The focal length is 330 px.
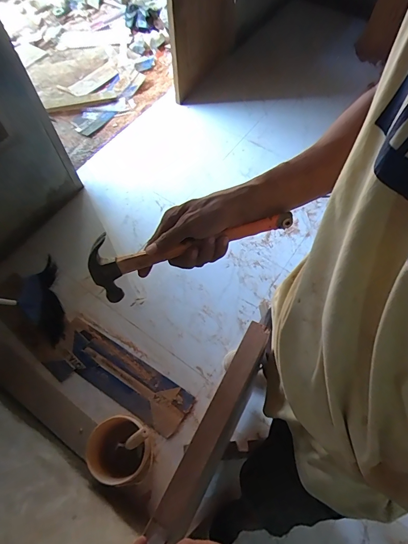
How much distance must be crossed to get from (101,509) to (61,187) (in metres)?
1.284

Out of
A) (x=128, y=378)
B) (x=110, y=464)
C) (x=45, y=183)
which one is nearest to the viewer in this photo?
(x=110, y=464)

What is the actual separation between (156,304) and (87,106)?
1.326 meters

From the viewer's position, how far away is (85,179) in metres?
1.700

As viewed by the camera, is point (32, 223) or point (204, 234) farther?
point (32, 223)

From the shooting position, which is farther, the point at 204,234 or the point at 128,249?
the point at 128,249

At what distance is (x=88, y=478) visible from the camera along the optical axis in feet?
3.307

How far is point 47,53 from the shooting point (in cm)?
229.3

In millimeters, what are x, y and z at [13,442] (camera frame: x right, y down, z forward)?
(-512, 458, 879)

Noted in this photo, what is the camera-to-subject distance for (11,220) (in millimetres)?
1412

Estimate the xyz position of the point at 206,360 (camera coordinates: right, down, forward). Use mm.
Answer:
(11, 347, 1281)

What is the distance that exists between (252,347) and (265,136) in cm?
159.7

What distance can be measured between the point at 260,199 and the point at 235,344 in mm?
995

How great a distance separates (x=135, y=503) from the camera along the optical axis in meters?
1.074

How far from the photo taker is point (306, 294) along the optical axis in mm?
364

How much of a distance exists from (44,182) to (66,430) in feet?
3.348

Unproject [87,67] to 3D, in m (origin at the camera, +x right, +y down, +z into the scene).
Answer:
(-0.750, -1.315, 2.099)

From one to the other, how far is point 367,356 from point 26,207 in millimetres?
1504

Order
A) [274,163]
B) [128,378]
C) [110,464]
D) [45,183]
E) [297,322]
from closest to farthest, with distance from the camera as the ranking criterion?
[297,322]
[110,464]
[128,378]
[45,183]
[274,163]

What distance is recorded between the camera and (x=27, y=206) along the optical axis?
1.429m

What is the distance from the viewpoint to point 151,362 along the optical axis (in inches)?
50.49

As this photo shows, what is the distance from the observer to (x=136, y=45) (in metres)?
2.115
